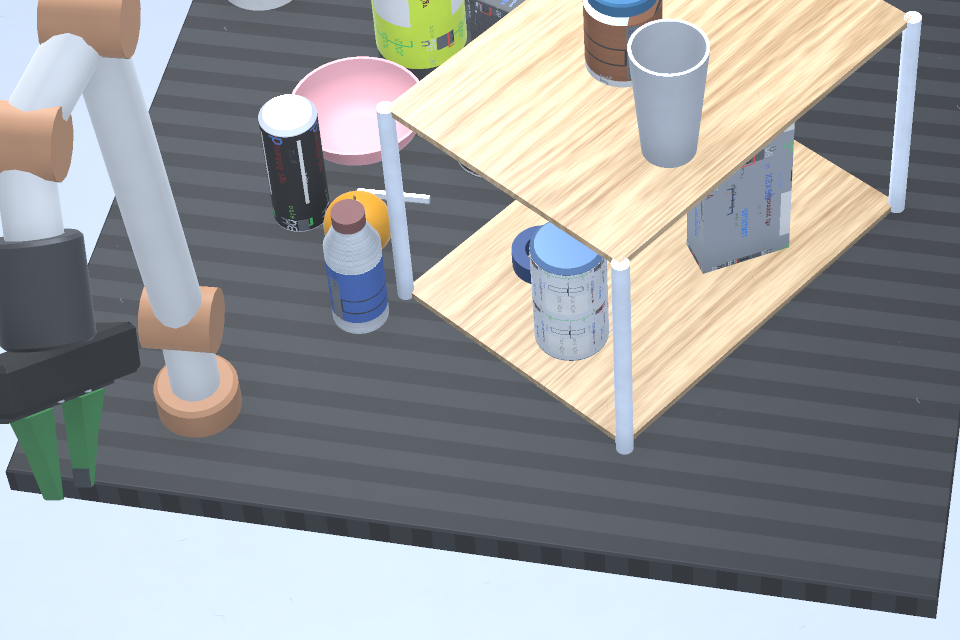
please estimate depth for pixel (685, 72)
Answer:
Approximately 7.1 feet.
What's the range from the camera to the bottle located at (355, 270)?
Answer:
Approximately 7.9 feet.
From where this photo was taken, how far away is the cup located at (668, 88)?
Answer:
Approximately 7.2 feet.
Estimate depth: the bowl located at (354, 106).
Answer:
Approximately 8.7 feet.
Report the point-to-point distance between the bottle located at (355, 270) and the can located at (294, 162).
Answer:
Approximately 0.4 feet.
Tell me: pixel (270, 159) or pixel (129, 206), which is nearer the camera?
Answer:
Pixel (129, 206).
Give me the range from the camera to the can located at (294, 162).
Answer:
Approximately 8.2 feet.
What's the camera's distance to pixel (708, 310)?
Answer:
Approximately 8.1 feet.
